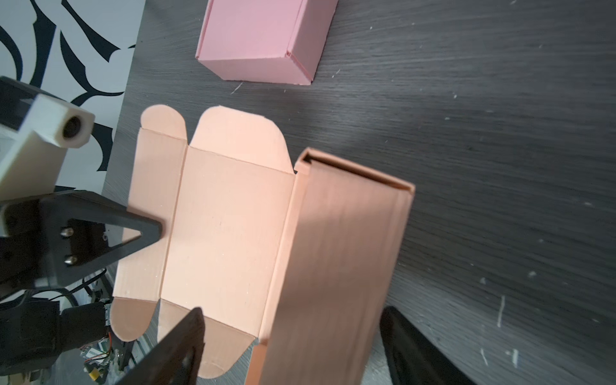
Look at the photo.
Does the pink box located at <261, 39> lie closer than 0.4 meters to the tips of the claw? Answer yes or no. yes
